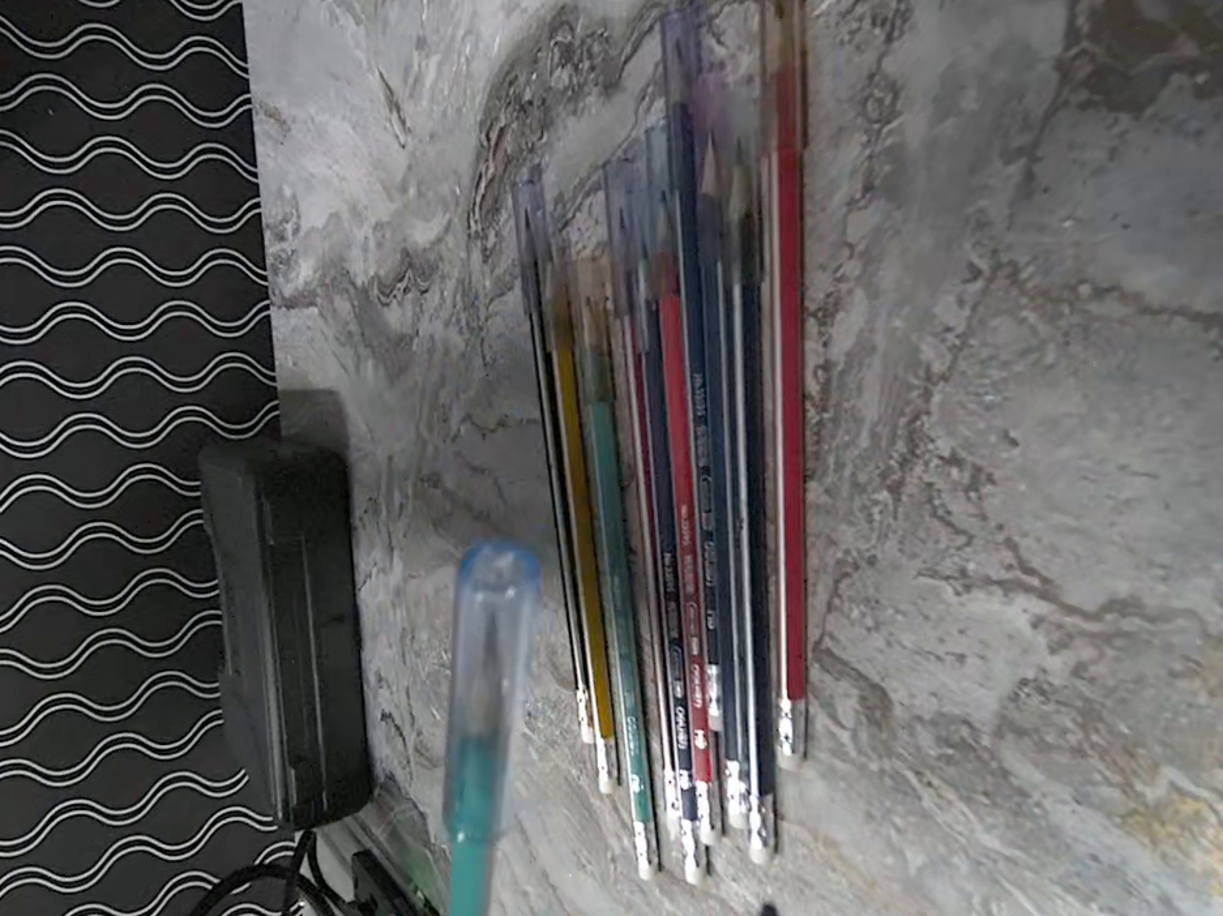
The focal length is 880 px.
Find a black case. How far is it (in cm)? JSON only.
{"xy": [273, 488], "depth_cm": 54.2}
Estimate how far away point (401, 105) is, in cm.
43.1
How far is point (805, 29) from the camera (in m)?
0.215
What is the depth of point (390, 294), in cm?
46.8
